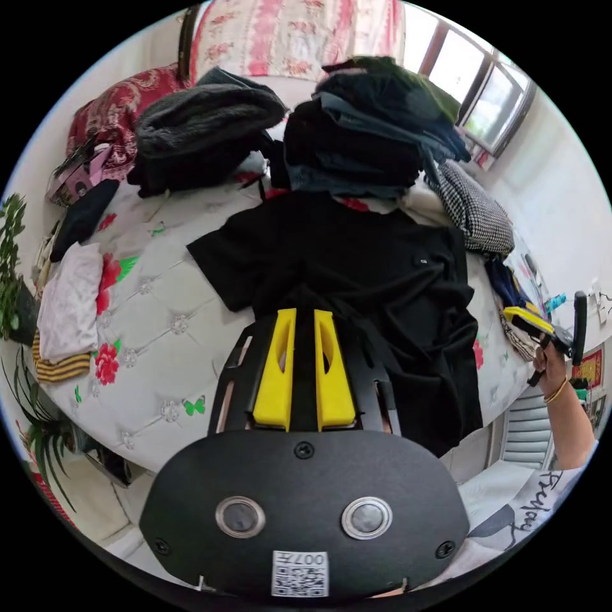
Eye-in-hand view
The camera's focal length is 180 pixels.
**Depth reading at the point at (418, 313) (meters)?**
approx. 0.400m

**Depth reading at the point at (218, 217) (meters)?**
approx. 0.435m

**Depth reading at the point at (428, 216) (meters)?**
approx. 0.576m

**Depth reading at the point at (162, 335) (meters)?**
approx. 0.297m

